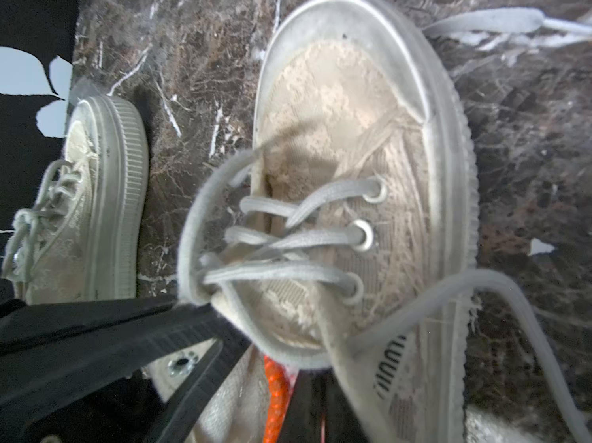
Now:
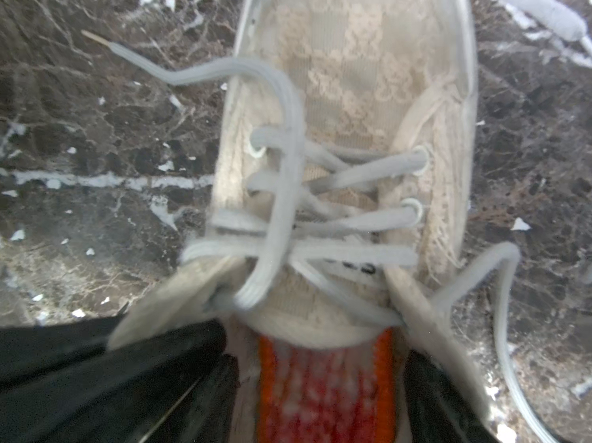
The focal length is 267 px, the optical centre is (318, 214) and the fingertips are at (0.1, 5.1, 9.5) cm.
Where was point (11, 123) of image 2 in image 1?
[163, 248]
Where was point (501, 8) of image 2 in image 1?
[445, 39]
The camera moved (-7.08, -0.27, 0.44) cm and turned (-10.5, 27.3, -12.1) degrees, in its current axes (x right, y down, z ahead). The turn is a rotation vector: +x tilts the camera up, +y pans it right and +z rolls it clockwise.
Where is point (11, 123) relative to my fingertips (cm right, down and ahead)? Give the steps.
Same point in image 1: (163, 248)
Lens distortion: small
Without the rotation = (163, 248) rotated by (10.5, -27.3, 12.1) degrees = (-102, 131)
Parallax in x = -102 − 11 = -113 px
Pixels from centre = -102 − 318 = -420 px
Depth = (focal length × move right − pixels from centre × move ahead) / parallax = (267 × (-7.08) − (-420) × 0.44) / (-113) = (-1890.36 − (-184.8)) / (-113) = -1705.56 / (-113) = 15.1 cm
Right of the camera ≈ -17.5 cm
Down from the camera ≈ -4.8 cm
Offset = (right, down, depth) − fingertips = (-17.5, -4.8, 15.1) − (0.1, 5.1, 9.5) = (-17.6, -9.9, 5.6) cm
Is that point where the fingertips would close? no
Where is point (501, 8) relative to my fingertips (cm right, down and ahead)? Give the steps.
Same point in image 1: (445, 39)
Lens distortion: small
Without the rotation = (445, 39) rotated by (10.5, -27.3, 12.1) degrees = (354, 9)
Parallax in x = 354 − 501 = -147 px
Pixels from centre = 354 − 318 = 36 px
Depth = (focal length × move right − pixels from centre × move ahead) / parallax = (267 × (-7.08) − 36 × 0.44) / (-147) = (-1890.36 − 15.84) / (-147) = -1906.2 / (-147) = 13.0 cm
Right of the camera ≈ 8.9 cm
Down from the camera ≈ -9.4 cm
Offset = (right, down, depth) − fingertips = (8.9, -9.4, 13.0) − (0.1, 5.1, 9.5) = (8.8, -14.5, 3.5) cm
Is that point where the fingertips would close? no
